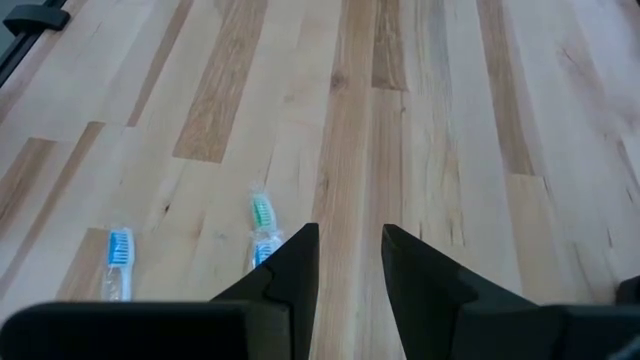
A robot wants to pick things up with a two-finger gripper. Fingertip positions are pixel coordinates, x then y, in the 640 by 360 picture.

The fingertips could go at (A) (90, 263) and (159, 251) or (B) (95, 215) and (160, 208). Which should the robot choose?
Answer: A

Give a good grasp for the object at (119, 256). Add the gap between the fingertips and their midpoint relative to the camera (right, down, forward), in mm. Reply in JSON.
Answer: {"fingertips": [[99, 263], [149, 257]], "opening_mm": 37, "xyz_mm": [-149, 60, 245]}

